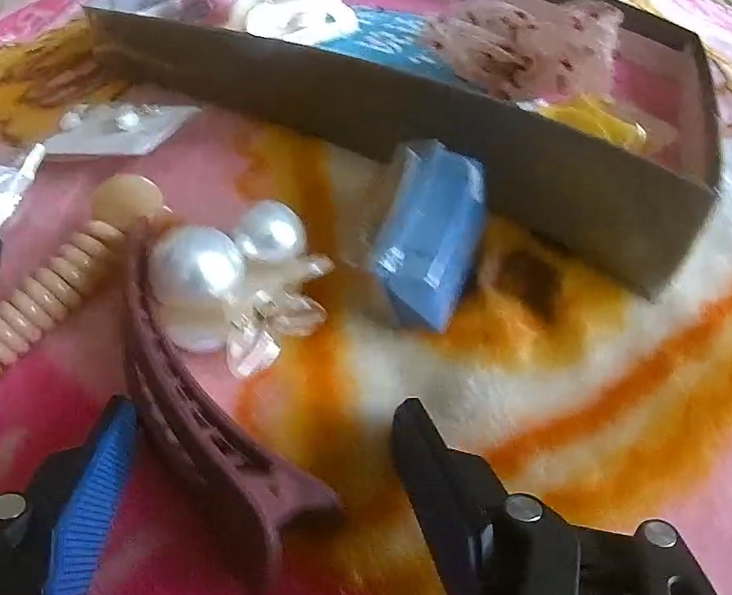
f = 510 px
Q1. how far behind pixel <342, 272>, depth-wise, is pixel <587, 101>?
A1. 1.2in

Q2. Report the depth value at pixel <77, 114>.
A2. 6.9in

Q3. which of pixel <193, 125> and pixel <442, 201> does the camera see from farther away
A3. pixel <193, 125>

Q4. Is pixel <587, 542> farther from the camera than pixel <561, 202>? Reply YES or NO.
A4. NO

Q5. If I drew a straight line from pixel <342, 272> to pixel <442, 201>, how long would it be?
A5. 1.6in

